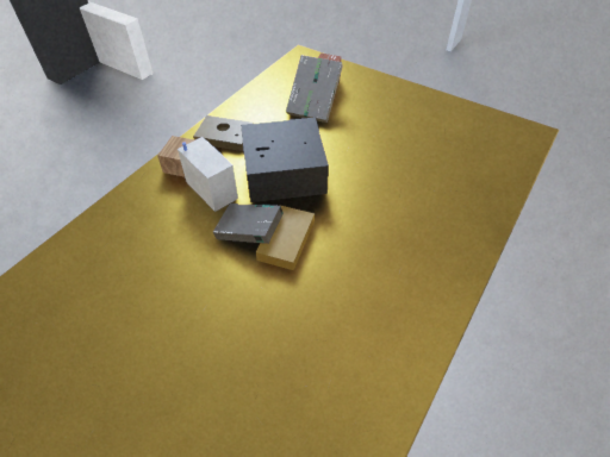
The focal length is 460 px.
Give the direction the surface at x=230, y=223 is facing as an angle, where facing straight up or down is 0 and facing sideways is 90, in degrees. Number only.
15
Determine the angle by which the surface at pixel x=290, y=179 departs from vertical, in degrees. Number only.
0
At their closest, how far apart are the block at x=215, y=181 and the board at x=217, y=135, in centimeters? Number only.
5.7
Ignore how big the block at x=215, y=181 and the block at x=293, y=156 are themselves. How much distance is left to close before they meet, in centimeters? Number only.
1.6
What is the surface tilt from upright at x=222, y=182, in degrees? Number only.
0
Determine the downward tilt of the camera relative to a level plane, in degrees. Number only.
50
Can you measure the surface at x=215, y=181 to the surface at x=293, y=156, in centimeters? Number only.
12.1
